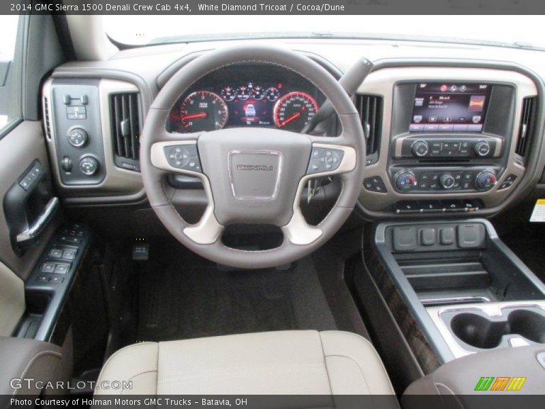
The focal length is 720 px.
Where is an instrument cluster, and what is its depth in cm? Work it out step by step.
Position in the image: (246, 100)
Endpoints: (173, 107), (321, 93)
Apparent span = sqrt((321 - 173)^2 + (107 - 93)^2) = 149 px
Actual span ≈ 31.2 cm
Depth = focal length * actual span / apparent span = 720 * 31.2 / 149 = 150.8 cm
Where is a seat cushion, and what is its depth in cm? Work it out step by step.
Position in the image: (251, 365)
Endpoints: (103, 367), (381, 363)
Apparent span = sqrt((381 - 103)^2 + (367 - 363)^2) = 278 px
Actual span ≈ 47.7 cm
Depth = focal length * actual span / apparent span = 720 * 47.7 / 278 = 123.5 cm
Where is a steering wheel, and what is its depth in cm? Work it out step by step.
Position in the image: (253, 166)
Endpoints: (140, 160), (363, 170)
Apparent span = sqrt((363 - 140)^2 + (170 - 160)^2) = 223 px
Actual span ≈ 39.6 cm
Depth = focal length * actual span / apparent span = 720 * 39.6 / 223 = 127.9 cm
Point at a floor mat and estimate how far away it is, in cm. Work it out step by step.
Position in the image: (225, 298)
Endpoints: (139, 297), (326, 301)
Apparent span = sqrt((326 - 139)^2 + (301 - 297)^2) = 187 px
Actual span ≈ 50.0 cm
Depth = focal length * actual span / apparent span = 720 * 50.0 / 187 = 192.5 cm
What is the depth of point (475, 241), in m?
1.658
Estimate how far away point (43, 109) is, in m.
1.454
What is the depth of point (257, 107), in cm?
152.6
